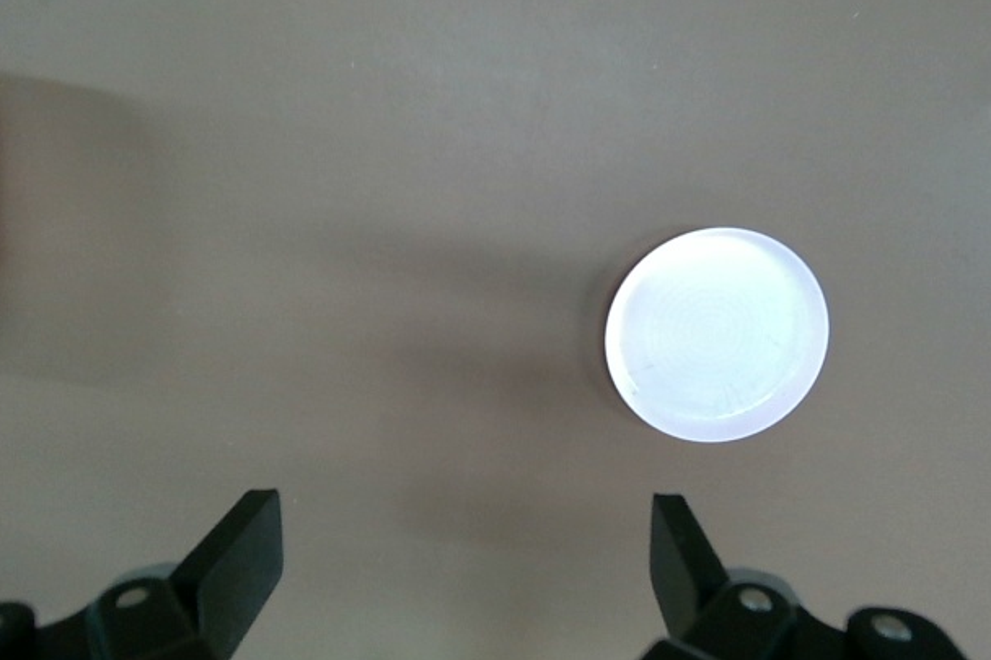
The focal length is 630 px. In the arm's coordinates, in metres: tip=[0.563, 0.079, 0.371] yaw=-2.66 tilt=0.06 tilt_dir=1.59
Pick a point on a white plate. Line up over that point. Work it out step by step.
White plate: pixel (717, 334)
Where the gripper would land: (507, 277)
Offset right in the picture ≈ 0.178 m
Offset up in the picture ≈ -0.052 m
Picture right, in the arm's axes = (cos(yaw), sin(yaw)) = (cos(-2.66), sin(-2.66)) = (-0.886, -0.463)
Picture up, in the arm's axes = (-sin(yaw), cos(yaw)) = (0.463, -0.886)
Move = offset right × picture right + offset up × picture up = 0.178 × (-0.886, -0.463) + (-0.052) × (0.463, -0.886) = (-0.182, -0.036) m
Target = tip + move = (0.563, 0.079) + (-0.182, -0.036) = (0.381, 0.043) m
Length of the move = √((-0.182)² + (-0.036)²) = 0.186 m
Lined up to begin with (within 0.02 m)? 0.186 ≥ 0.02, so no
